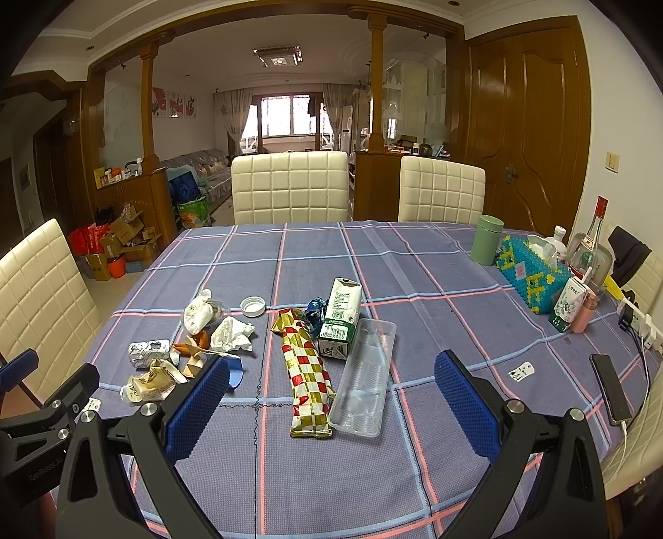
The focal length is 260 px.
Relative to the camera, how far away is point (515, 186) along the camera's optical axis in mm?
1267

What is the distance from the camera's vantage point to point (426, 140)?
220.6 centimetres

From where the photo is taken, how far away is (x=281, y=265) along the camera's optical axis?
509 millimetres

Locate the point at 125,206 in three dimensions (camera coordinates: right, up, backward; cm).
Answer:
(-191.7, 70.0, -171.4)

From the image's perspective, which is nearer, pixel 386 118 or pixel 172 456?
pixel 172 456

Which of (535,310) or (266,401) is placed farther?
(535,310)

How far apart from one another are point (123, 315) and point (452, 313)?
23.33 inches

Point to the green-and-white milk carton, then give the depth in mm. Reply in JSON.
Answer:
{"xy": [339, 319], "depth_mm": 307}

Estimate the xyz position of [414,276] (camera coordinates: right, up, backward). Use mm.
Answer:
(166, 10, -489)

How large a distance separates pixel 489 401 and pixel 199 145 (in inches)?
222.46

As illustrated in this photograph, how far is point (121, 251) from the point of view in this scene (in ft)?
5.85

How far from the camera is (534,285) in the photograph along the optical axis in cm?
38.5

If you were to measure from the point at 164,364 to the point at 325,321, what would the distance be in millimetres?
213

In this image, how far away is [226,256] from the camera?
21.46 inches

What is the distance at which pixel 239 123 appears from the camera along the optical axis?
4801mm

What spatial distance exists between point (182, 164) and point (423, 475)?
4540 mm

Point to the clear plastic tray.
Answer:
[365, 381]

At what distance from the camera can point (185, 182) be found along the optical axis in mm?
2330
